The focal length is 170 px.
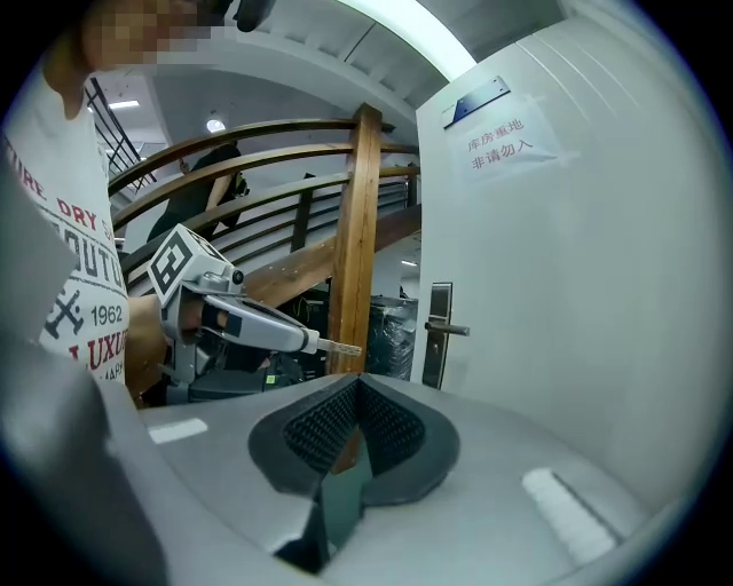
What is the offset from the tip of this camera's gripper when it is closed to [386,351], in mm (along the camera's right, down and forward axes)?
(171, 384, 1128)

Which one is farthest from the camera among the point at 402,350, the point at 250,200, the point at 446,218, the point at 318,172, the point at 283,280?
the point at 318,172

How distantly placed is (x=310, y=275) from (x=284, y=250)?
1.51 meters

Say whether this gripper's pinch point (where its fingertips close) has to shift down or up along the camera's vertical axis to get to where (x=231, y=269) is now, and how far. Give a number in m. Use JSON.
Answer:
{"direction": "up", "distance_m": 0.082}

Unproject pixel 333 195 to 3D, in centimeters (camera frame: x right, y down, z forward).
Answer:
(-44.1, -141.9, 230.0)

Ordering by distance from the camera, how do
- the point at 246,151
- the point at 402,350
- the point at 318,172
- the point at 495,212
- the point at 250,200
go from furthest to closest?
the point at 318,172
the point at 246,151
the point at 402,350
the point at 250,200
the point at 495,212

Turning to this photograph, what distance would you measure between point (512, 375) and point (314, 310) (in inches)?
48.68

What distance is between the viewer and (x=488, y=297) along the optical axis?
0.38 m

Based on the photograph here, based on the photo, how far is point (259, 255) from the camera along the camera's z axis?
6.236 ft

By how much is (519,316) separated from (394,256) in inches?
120.76

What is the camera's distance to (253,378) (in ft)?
2.08

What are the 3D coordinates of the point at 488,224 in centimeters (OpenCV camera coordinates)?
(33.1, -18.1, 38.7)

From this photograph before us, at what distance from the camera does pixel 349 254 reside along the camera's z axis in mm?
790

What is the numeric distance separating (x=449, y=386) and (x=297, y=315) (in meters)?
1.09

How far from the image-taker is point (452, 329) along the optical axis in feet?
1.31

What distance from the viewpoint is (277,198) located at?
26.04 inches

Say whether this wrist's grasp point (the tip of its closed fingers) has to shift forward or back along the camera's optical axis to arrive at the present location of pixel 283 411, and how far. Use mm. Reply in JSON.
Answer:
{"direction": "back", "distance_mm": 53}

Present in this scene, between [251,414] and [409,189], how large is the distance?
3851 mm

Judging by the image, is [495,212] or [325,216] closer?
[495,212]

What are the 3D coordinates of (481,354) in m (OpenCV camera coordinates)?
(0.301, 0.158, 0.382)

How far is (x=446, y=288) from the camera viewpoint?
1.615 feet

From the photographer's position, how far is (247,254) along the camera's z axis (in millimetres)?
1810

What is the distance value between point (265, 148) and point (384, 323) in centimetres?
255.6

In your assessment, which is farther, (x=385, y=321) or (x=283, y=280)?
(x=385, y=321)

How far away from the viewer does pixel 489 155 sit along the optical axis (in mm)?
358

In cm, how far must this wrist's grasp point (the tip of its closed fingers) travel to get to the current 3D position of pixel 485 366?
43.0
